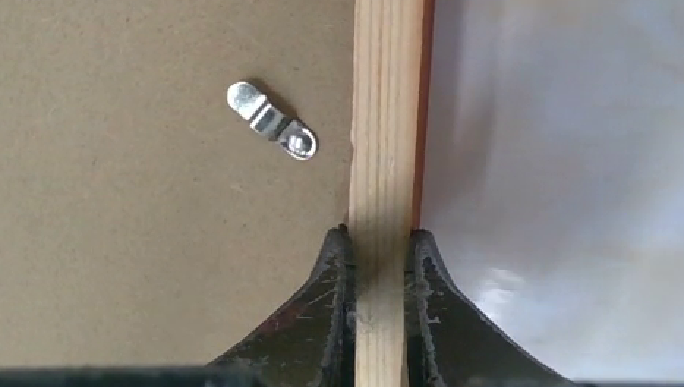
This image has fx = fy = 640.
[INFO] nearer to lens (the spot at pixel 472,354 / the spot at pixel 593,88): The spot at pixel 472,354
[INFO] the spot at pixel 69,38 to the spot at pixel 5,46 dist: 1.9 centimeters
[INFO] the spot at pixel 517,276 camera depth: 15.6 centimeters
